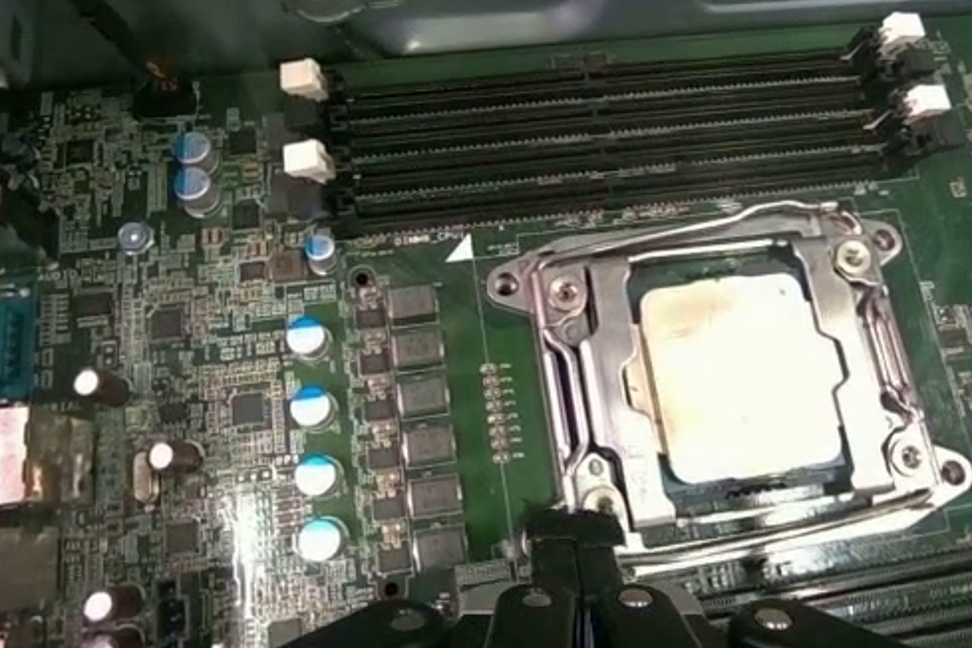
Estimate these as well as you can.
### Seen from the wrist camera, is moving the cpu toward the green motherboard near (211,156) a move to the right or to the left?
left

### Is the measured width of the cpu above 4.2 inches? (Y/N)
N

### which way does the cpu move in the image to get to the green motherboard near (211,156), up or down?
up

